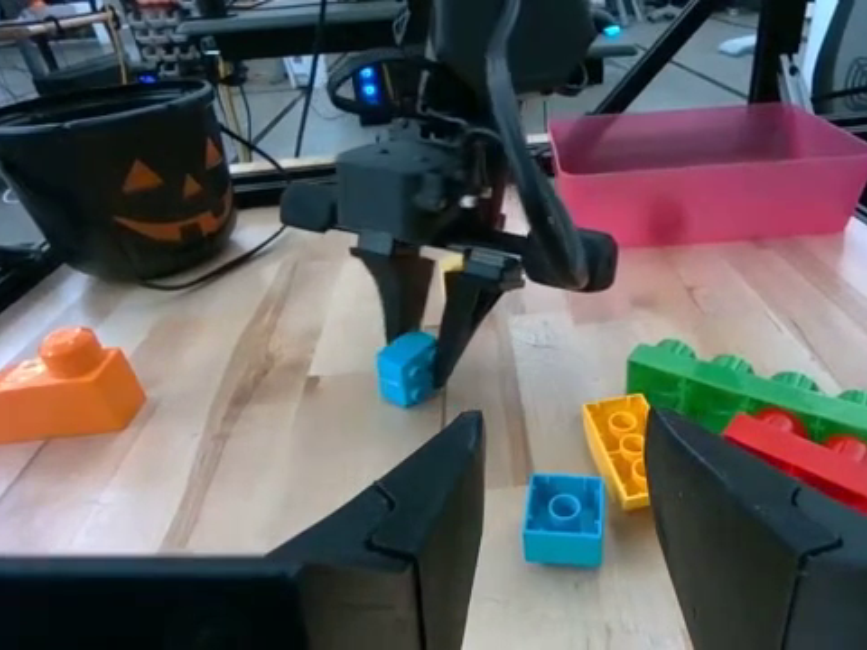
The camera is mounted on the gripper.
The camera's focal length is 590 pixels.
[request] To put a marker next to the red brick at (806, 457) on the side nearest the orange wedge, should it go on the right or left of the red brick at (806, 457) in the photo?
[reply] left
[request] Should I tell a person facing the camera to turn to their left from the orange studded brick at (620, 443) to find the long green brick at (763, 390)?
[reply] yes
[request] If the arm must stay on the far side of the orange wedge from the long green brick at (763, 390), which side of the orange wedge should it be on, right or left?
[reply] left
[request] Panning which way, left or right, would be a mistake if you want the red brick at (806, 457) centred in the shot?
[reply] left
